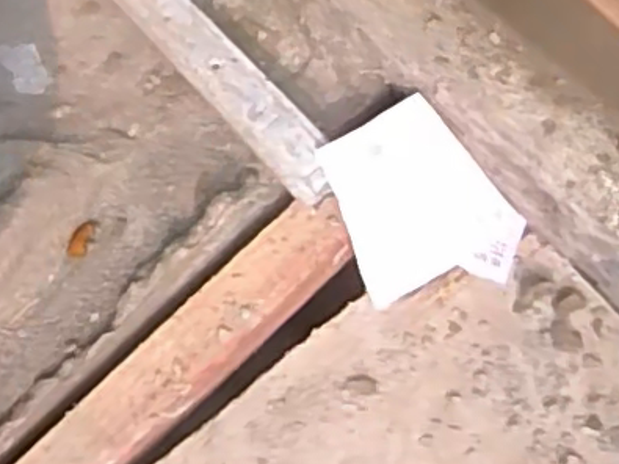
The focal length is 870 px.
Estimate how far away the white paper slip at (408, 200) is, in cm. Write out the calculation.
Edge pixels: (417, 92), (491, 281)
Real span ≈ 11.8 cm
Apparent span = √((491 − 417)² + (281 − 92)²) = 203 px
Depth = focal length × real span / apparent span = 870 × 11.8 / 203 = 50.6 cm
